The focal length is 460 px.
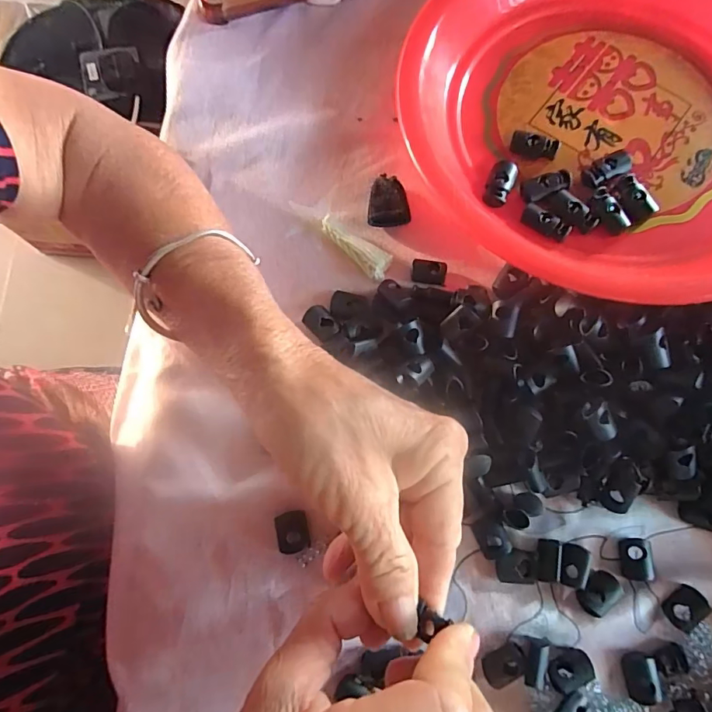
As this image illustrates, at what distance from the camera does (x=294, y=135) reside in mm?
295

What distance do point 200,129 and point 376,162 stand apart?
0.357 feet

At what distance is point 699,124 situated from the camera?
266 mm

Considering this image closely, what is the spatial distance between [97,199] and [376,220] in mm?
138

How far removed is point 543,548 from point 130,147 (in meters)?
0.28

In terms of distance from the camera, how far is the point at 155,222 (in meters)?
0.23

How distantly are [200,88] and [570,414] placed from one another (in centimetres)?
29.1

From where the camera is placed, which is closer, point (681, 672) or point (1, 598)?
point (681, 672)

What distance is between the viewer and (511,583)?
0.22 m

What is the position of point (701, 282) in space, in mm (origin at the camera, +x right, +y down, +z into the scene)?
(174, -37, 213)

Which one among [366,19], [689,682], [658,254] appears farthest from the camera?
[366,19]

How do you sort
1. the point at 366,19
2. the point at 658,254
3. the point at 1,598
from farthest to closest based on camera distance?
the point at 366,19 > the point at 1,598 > the point at 658,254

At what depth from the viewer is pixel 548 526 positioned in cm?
22.6

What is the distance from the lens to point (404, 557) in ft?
0.55

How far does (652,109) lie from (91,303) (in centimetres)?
82.5

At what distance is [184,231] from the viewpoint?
227 millimetres

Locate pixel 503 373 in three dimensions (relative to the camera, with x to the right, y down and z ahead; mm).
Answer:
(78, 9, 232)

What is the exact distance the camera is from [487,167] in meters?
0.27

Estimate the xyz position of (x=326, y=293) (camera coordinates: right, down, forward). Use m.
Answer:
(-0.014, -0.035, 0.267)

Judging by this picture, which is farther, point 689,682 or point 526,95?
point 526,95

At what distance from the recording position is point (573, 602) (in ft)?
0.69

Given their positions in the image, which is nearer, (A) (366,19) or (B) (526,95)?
(B) (526,95)

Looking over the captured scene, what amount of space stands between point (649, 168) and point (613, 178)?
1.14 inches
